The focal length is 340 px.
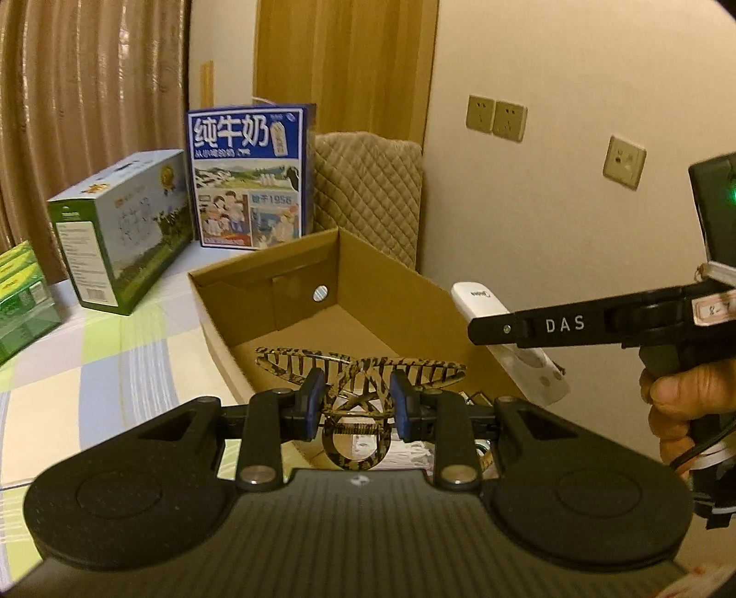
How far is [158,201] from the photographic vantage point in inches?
20.42

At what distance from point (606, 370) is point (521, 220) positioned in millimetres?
425

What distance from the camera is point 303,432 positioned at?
4.01 inches

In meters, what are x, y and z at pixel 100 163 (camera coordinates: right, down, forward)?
(-1.034, -0.517, 1.010)

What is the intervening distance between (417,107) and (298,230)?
52.2 centimetres

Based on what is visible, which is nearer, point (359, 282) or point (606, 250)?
point (359, 282)

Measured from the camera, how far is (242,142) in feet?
1.73

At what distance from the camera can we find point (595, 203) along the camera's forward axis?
58.6 centimetres

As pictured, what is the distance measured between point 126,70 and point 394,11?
100.7 centimetres

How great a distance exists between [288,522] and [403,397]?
7.1cm

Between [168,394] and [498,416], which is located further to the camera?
[168,394]

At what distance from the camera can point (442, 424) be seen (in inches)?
3.24

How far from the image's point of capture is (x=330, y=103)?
688mm

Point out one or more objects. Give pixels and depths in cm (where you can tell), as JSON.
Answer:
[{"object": "checked tablecloth", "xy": [115, 350], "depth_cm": 40.2}, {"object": "open cardboard box", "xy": [221, 295], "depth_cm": 38.4}, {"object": "blue milk carton", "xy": [251, 177], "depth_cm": 56.5}, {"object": "green-and-white carton", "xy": [124, 230], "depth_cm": 43.2}, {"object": "green pack", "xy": [23, 299]}]

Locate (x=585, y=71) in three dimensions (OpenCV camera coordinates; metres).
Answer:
(0.468, -0.461, 0.483)

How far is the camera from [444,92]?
798 millimetres

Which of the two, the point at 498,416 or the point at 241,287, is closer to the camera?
the point at 498,416

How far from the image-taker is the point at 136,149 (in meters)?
1.07
